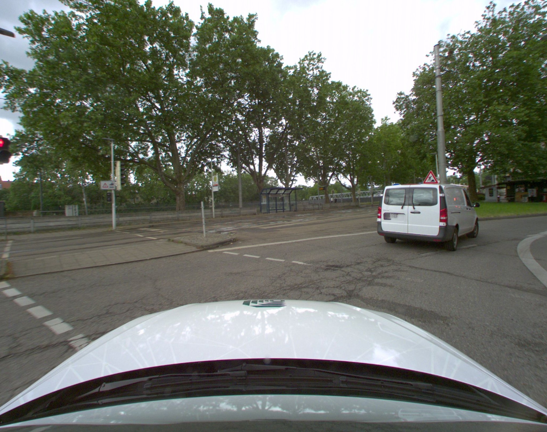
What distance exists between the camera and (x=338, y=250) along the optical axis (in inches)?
285

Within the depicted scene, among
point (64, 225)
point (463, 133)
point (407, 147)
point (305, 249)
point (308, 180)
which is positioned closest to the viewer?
point (305, 249)

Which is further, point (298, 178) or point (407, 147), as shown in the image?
point (298, 178)

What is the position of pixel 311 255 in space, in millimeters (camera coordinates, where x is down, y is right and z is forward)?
(981, 943, 6680)

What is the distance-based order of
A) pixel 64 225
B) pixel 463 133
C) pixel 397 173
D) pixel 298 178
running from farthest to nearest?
pixel 397 173 > pixel 298 178 > pixel 463 133 > pixel 64 225

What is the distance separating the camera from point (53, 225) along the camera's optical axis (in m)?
13.9

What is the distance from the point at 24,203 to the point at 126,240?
95930 mm

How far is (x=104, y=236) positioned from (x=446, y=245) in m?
12.3

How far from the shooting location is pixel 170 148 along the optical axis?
23917 mm

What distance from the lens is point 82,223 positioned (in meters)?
14.8

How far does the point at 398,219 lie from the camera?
744 centimetres

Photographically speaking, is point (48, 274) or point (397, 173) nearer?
point (48, 274)

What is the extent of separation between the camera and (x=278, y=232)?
10.7 m

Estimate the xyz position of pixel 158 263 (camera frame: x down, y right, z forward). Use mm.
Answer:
(1071, -2671, 5857)

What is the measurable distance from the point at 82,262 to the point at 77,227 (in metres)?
11.4

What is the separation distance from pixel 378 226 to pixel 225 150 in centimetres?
2725

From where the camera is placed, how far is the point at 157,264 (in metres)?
5.80

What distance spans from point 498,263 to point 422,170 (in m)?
84.4

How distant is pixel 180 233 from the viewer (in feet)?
35.5

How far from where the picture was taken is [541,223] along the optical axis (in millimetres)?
13341

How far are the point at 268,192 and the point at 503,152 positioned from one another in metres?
21.8

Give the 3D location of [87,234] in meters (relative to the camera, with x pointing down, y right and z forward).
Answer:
(0.87, -8.92, 11.92)

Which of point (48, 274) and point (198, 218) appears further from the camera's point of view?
point (198, 218)
